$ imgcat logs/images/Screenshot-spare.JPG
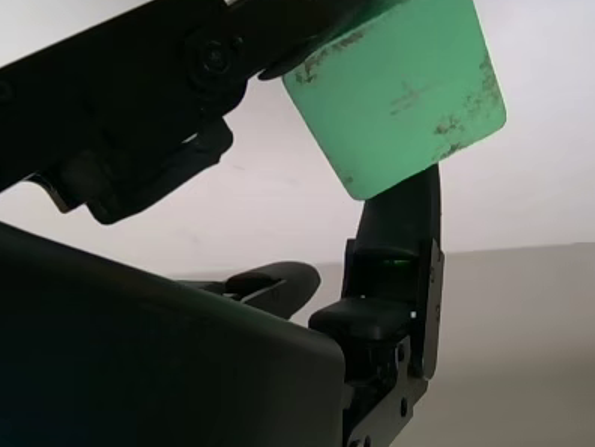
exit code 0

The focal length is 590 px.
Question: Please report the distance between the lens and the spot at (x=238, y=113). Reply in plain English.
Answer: Around 42.1 centimetres.

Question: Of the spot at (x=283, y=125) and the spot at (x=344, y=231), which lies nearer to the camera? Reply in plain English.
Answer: The spot at (x=283, y=125) is in front.

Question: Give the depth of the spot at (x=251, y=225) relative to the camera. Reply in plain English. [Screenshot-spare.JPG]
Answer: 59.2 centimetres, roughly.

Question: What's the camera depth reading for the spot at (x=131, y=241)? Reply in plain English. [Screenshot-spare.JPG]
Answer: Roughly 59.1 centimetres.

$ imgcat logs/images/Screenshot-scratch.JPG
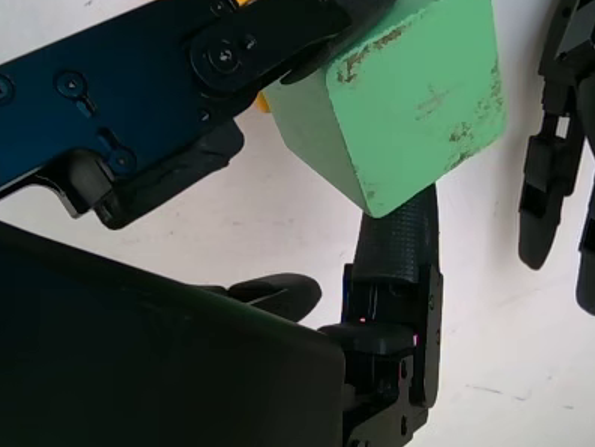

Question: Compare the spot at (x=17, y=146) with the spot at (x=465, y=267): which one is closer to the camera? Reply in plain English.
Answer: I'd say the spot at (x=17, y=146).

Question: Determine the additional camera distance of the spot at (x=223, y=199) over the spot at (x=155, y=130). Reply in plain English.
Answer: About 25.1 centimetres further away.

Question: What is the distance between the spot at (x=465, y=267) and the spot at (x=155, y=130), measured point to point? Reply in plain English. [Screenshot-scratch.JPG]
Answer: Close to 41.1 centimetres.

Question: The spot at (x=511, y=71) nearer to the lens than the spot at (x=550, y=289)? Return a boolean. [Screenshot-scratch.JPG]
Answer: true

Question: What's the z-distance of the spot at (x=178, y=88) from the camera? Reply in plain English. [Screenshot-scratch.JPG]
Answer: Looks like 8.7 centimetres.

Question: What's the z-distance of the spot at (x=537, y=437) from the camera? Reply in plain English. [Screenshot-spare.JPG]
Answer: Looks like 87.1 centimetres.

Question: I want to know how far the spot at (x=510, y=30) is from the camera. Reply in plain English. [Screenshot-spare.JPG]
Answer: The camera is 36.9 centimetres from the spot at (x=510, y=30).

